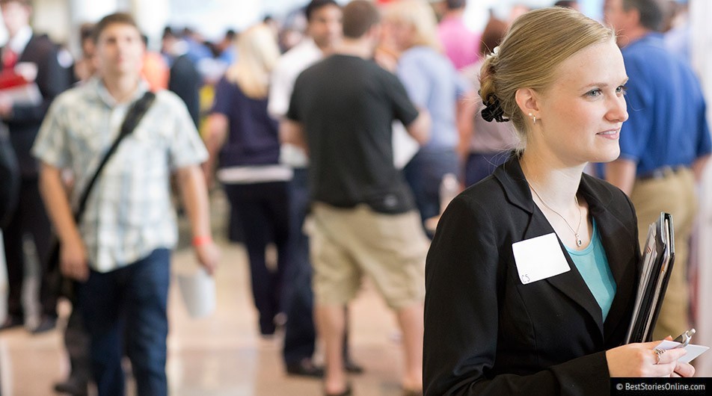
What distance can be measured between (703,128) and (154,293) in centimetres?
238

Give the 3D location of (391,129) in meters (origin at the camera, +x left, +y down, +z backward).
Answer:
(-0.15, -0.30, -7.51)

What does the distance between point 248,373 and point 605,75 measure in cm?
618

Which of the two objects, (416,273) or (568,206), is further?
(416,273)

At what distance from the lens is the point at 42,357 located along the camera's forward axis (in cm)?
955

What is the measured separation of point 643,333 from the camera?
292 centimetres

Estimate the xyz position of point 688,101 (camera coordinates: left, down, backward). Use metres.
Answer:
(-1.31, -0.38, -6.79)

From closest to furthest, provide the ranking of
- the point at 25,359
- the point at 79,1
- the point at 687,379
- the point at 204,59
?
the point at 687,379
the point at 25,359
the point at 204,59
the point at 79,1

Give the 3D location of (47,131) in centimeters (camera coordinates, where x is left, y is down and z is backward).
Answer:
(118, -26, -656)

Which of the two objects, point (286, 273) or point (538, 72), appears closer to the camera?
point (538, 72)

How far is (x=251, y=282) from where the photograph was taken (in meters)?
10.0

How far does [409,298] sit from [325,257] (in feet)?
1.49

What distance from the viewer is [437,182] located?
972cm

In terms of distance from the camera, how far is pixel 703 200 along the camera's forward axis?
7.38 metres

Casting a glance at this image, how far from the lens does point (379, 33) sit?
25.5 feet

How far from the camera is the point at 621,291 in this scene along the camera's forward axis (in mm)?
3096

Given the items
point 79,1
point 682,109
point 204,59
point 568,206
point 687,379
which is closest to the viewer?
point 687,379

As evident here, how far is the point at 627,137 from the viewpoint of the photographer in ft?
21.4

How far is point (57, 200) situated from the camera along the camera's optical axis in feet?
21.2

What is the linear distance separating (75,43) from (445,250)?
2350 centimetres

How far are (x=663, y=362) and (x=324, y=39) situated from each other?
235 inches

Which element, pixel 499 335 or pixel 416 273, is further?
pixel 416 273

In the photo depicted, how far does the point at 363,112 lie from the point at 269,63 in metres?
2.63
